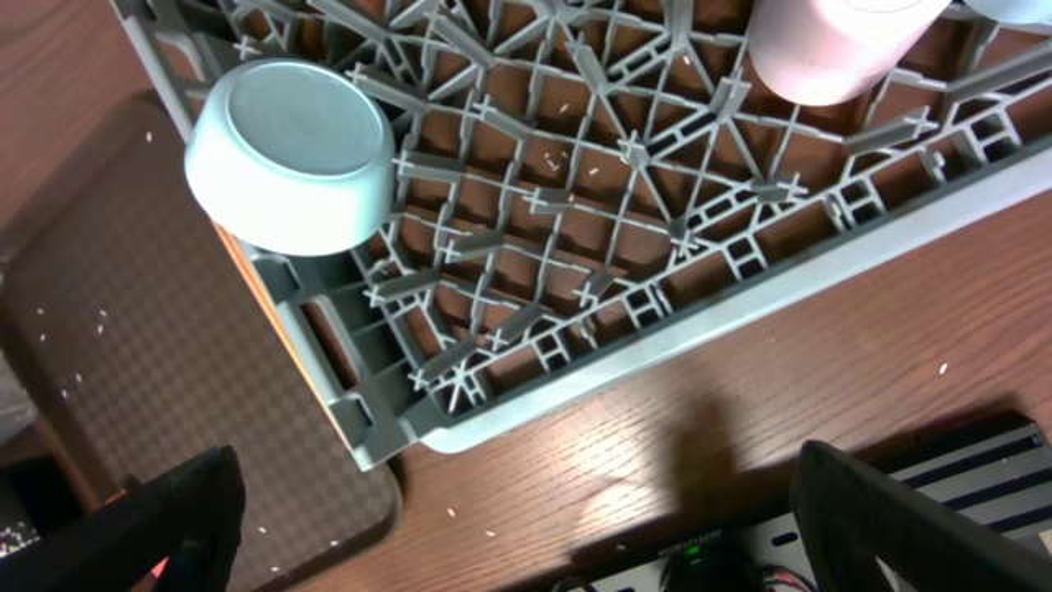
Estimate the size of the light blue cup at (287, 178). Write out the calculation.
Physical size ≈ 10.9 cm
Edges: (261, 247), (329, 71)
Apparent size = √((329 − 261)² + (247 − 71)²) = 189 px
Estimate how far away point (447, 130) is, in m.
0.36
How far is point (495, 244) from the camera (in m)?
0.35
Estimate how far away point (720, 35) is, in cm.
29.6
